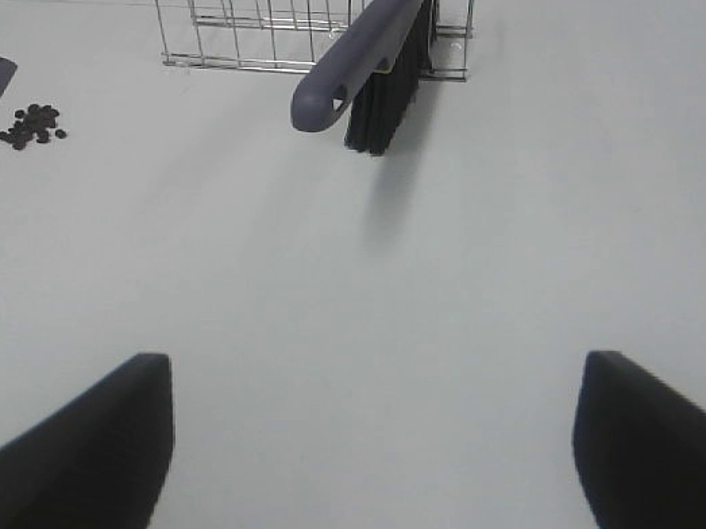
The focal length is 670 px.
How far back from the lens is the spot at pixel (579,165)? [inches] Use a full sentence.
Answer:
In this image, the depth of the spot at pixel (579,165) is roughly 21.4in.
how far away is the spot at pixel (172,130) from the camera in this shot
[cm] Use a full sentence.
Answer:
From the viewpoint of this photo, the spot at pixel (172,130) is 59.1cm away.
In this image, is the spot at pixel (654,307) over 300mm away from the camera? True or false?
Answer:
True
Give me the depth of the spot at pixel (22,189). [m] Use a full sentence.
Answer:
The camera is separated from the spot at pixel (22,189) by 0.543m.
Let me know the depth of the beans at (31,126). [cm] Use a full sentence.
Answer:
From the lens, the beans at (31,126) is about 59.6cm away.
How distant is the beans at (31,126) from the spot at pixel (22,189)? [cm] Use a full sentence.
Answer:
The estimated distance from the beans at (31,126) to the spot at pixel (22,189) is 8.3cm.
